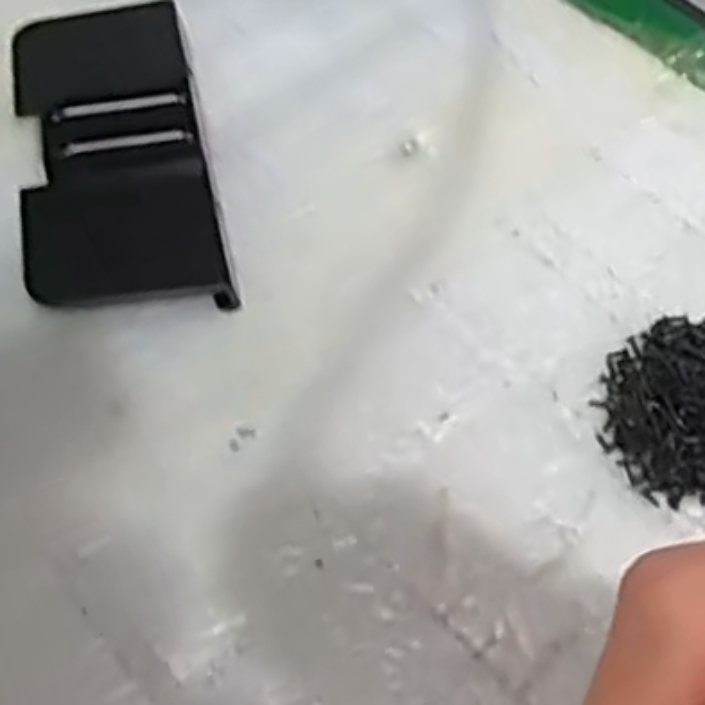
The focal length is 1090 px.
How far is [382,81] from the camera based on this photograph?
1.603ft

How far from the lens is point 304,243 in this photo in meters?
0.44

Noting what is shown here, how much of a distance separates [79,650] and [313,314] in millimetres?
137

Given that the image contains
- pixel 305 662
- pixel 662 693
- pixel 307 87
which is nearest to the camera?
pixel 662 693

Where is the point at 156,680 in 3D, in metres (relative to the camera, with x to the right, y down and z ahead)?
(-0.057, 0.097, 0.363)

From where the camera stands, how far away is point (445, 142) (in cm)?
46.9

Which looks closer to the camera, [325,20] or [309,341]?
[309,341]

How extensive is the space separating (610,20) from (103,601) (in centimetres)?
34.3

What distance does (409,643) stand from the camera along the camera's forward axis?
362 millimetres

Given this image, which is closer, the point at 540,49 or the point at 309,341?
the point at 309,341

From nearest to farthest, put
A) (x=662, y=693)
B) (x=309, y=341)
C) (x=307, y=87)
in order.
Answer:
1. (x=662, y=693)
2. (x=309, y=341)
3. (x=307, y=87)

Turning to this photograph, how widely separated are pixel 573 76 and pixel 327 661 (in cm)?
27.5

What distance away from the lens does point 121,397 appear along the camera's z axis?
409mm

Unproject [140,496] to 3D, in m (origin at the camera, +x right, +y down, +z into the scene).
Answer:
(-0.070, 0.046, 0.395)

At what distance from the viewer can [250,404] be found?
0.41 m

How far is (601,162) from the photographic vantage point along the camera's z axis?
45.7 centimetres

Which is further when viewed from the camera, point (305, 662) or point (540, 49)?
point (540, 49)

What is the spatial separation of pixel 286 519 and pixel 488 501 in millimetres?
69

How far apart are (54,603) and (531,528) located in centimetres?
15.4

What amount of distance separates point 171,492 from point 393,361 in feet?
0.29

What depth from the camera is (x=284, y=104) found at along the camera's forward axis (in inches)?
19.01

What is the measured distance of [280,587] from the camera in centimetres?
37.3

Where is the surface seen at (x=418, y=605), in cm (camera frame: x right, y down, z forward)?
(2.3, 7.9, 36.8)
